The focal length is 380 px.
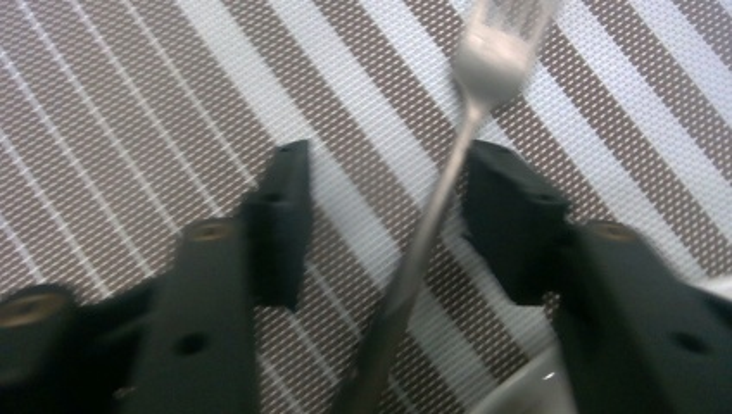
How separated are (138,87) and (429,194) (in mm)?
91

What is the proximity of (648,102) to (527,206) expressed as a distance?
0.072 metres

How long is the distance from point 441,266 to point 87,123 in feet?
0.366

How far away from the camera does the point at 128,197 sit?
0.108 meters

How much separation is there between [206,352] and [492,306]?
0.267 feet

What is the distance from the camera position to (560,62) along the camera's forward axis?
0.372 ft

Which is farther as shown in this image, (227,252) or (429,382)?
(429,382)

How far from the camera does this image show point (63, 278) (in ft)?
0.344

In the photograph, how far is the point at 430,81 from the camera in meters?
0.112

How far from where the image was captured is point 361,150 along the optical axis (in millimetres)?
110

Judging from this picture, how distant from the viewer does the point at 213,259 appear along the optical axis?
0.068 metres

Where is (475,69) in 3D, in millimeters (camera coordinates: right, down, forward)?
(33, -41, 112)

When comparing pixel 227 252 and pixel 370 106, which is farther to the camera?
pixel 370 106

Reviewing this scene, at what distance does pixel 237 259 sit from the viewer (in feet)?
0.223

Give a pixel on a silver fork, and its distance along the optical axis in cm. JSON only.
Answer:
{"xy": [432, 214], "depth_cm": 10.5}

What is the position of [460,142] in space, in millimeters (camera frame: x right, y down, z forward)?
(27, -19, 110)

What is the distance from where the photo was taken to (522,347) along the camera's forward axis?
0.106 m

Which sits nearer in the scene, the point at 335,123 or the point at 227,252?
the point at 227,252

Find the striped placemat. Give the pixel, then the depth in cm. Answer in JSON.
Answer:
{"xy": [130, 130], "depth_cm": 10.9}
